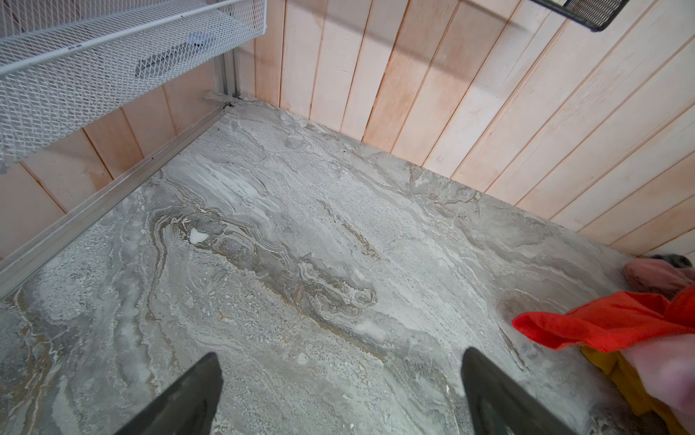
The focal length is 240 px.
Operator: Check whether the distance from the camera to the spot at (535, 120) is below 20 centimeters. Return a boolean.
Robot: false
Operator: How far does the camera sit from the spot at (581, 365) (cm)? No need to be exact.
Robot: Approximately 32 centimeters.
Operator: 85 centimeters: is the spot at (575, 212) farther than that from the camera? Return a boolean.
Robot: false
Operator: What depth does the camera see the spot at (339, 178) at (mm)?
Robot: Looks like 407 millimeters.
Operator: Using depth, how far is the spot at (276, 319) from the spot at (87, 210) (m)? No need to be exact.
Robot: Roughly 0.30 meters in a straight line.
